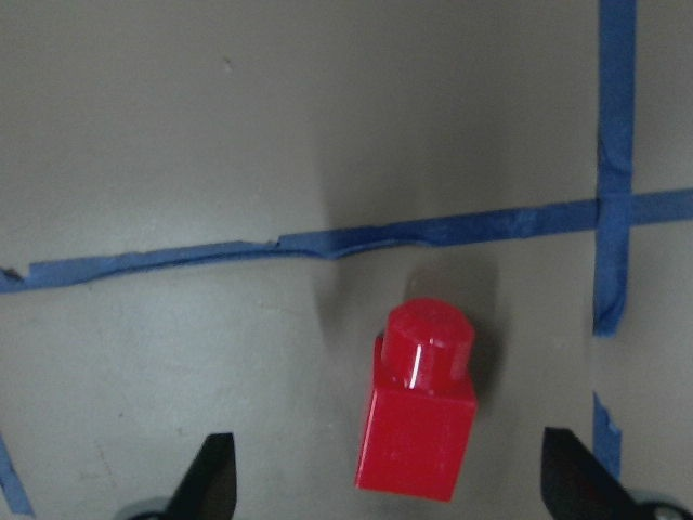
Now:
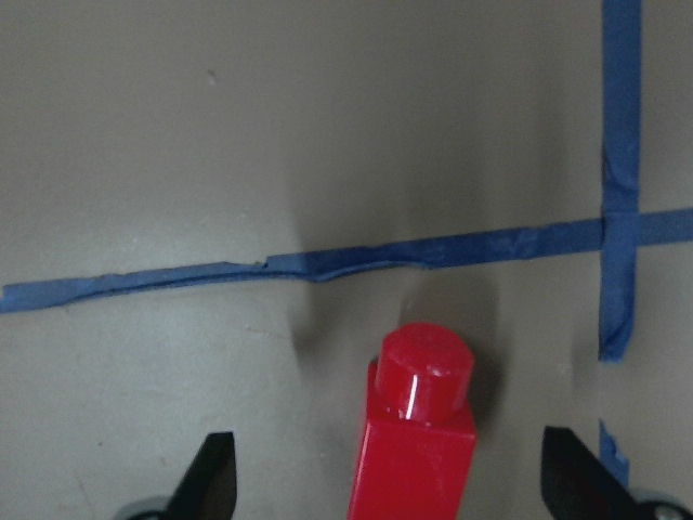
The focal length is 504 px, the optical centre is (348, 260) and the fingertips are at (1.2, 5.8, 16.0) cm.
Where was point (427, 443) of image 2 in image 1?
[429, 411]
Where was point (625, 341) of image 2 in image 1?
[618, 317]
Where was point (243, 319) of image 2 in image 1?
[256, 295]
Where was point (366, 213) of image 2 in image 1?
[374, 195]
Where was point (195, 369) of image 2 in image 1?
[211, 344]
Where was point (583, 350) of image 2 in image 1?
[578, 324]
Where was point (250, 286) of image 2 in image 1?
[263, 264]
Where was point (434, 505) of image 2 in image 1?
[436, 467]
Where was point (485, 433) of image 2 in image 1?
[485, 401]
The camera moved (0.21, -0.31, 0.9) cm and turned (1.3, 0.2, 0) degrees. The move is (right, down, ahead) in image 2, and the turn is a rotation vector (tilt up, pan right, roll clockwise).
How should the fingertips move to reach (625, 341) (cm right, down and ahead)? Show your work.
Same point in image 1: (618, 317)
Lens distortion: small
Without the rotation = (618, 317) rotated by (-1.3, -0.2, 0) degrees = (616, 328)
Shift in y = 328 - 341 = -13 px
Pixels from centre = 328 - 260 = 68 px
Depth = (focal length * move down - pixels from centre * move ahead) / shift = (504 * (-0.31) - 68 * 0.9) / (-13) = (-156.24 - 61.2) / (-13) = -217.44 / (-13) = 16.7 cm
Right of the camera = (x - centre x) * depth / focal length = (625 - 348) * 16.7 / 504 = 9.2 cm
Down from the camera = (y - centre y) * depth / focal length = (341 - 260) * 16.7 / 504 = 2.7 cm
Offset = (right, down, depth) - fingertips = (9.2, 2.7, 16.7) - (1.2, 5.8, 16.0) = (8.0, -3.1, 0.7) cm
Between the fingers? no
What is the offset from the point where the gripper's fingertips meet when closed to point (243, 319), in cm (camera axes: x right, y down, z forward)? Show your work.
Same point in image 1: (256, 295)
Lens distortion: small
Without the rotation = (256, 295) rotated by (-1.3, -0.2, 0) degrees = (254, 307)
Shift in y = 307 - 319 = -12 px
Pixels from centre = 307 - 260 = 47 px
Depth = (focal length * move down - pixels from centre * move ahead) / shift = (504 * (-0.31) - 47 * 0.9) / (-12) = (-156.24 - 42.3) / (-12) = -198.54 / (-12) = 16.5 cm
Right of the camera = (x - centre x) * depth / focal length = (243 - 348) * 16.5 / 504 = -3.4 cm
Down from the camera = (y - centre y) * depth / focal length = (319 - 260) * 16.5 / 504 = 1.9 cm
Offset = (right, down, depth) - fingertips = (-3.4, 1.9, 16.5) - (1.2, 5.8, 16.0) = (-4.6, -3.9, 0.5) cm
Between the fingers? no
